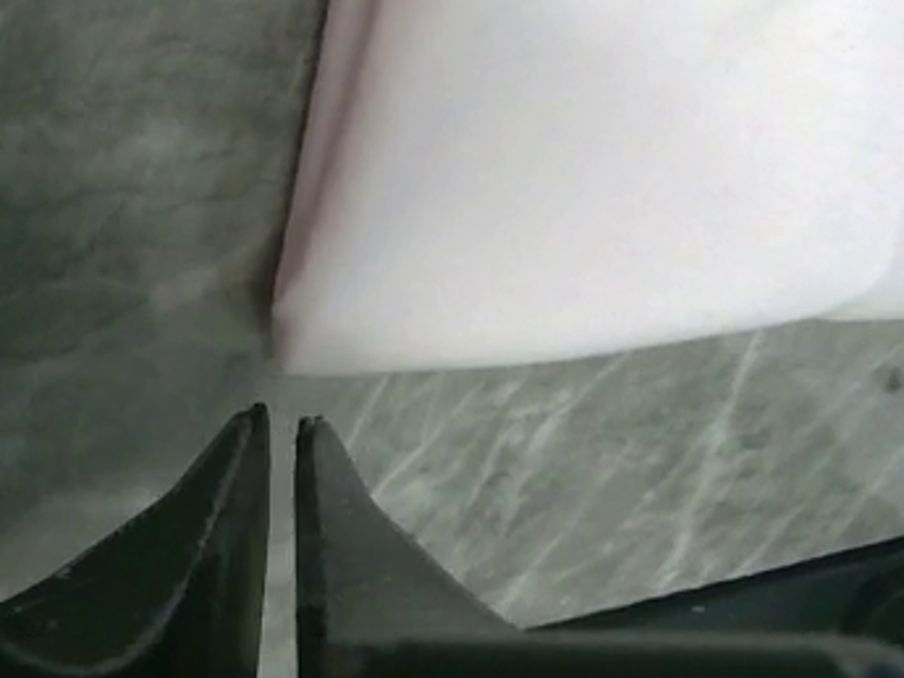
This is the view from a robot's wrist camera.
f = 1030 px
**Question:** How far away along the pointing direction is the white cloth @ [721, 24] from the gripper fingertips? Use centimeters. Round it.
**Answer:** 7 cm

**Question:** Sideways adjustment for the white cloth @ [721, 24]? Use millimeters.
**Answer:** 72 mm right

